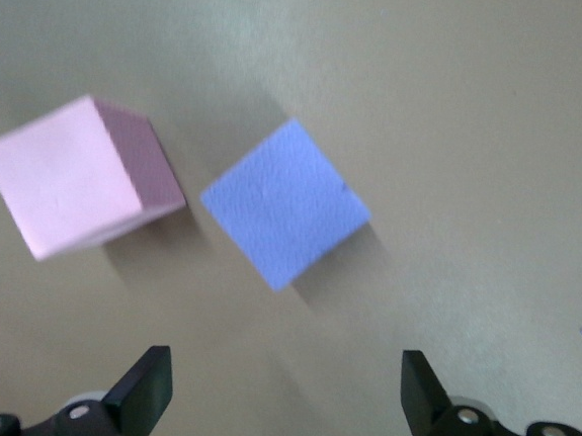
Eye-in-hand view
- Would the pink cube at pixel (81,172) need to move right or left in this photo to end up aligned with the gripper?
- right
- Does the distance from the fingertips to the purple cube at pixel (285,201), in a straight line, come to more than 1.9 in? True or false?
- true
